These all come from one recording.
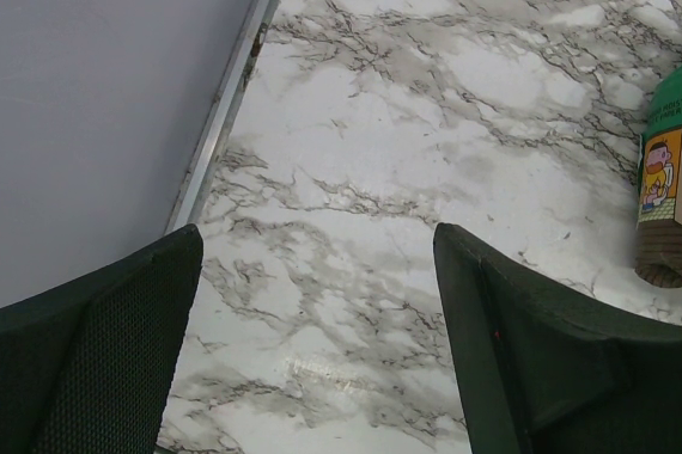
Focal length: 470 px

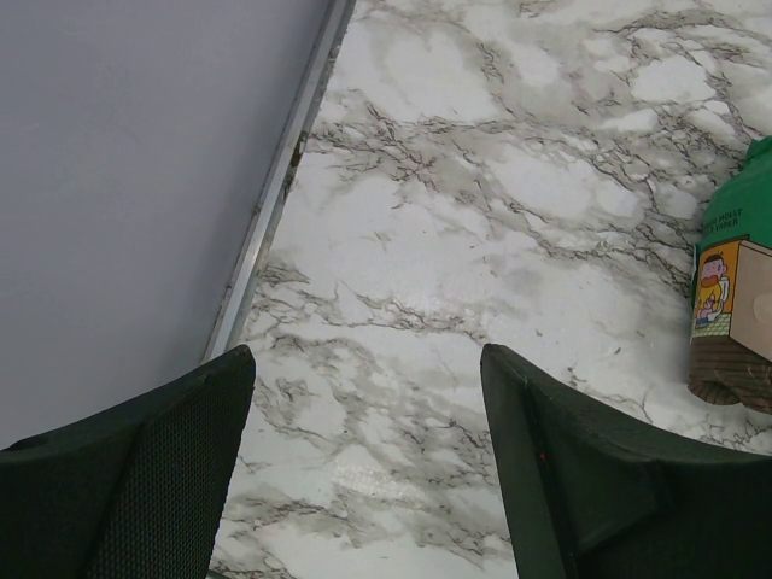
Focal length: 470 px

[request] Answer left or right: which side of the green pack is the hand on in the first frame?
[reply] left
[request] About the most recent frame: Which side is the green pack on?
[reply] right
